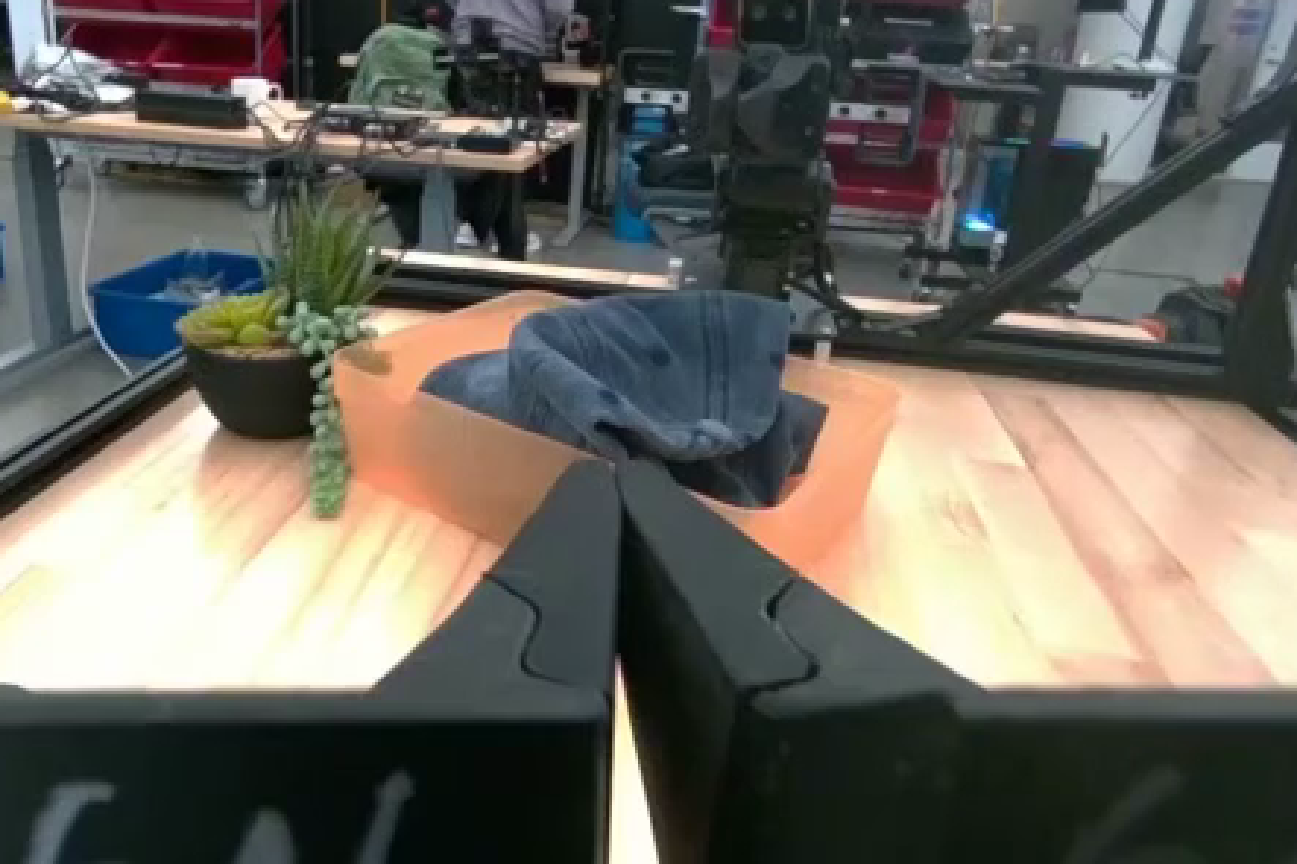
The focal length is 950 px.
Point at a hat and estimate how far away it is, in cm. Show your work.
Pixel: (683, 382)
Edges: (525, 318), (822, 427)
Apparent size = √((822 - 525)² + (427 - 318)²) = 316 px
Physical size ≈ 16.7 cm
Depth = focal length × physical size / apparent size = 950 × 16.7 / 316 = 50.2 cm
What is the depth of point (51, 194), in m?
2.812
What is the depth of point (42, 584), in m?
0.408
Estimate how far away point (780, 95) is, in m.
0.528
